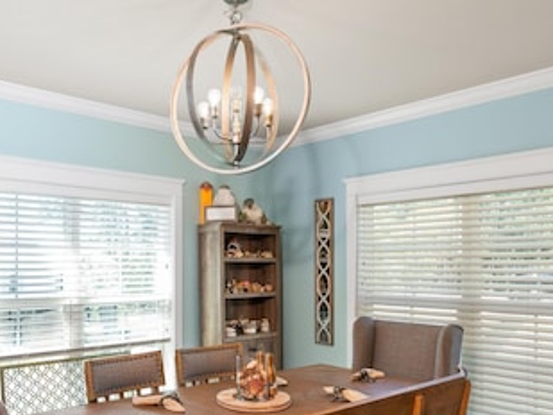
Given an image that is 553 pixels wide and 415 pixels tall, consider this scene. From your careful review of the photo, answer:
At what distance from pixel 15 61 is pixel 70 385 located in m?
2.02

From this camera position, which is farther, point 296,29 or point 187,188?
point 187,188

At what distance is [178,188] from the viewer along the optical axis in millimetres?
4608

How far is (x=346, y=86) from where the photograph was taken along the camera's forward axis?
4.00 metres

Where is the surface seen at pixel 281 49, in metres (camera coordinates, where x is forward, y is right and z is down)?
(3.27, 0.01, -0.89)

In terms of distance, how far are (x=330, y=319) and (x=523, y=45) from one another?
250cm

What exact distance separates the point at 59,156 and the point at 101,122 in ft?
1.51

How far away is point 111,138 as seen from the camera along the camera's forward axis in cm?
418

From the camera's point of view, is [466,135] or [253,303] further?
[253,303]

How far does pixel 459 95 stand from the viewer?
426 centimetres

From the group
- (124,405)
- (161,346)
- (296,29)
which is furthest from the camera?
(161,346)

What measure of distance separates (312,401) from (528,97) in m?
2.65

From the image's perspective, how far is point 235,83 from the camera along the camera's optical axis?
3.75 metres

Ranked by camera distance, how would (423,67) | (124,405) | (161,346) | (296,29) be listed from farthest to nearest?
(161,346), (423,67), (296,29), (124,405)

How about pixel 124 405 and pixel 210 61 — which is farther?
pixel 210 61

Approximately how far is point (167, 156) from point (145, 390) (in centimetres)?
234

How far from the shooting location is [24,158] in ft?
11.8

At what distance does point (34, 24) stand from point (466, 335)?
3.53 metres

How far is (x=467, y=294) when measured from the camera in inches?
165

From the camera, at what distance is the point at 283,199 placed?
17.4 ft

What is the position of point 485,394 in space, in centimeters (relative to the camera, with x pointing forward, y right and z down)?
(405, 147, 135)

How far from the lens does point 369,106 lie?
449 cm

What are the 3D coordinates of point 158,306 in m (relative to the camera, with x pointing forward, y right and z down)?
(4.40, -1.00, 0.83)
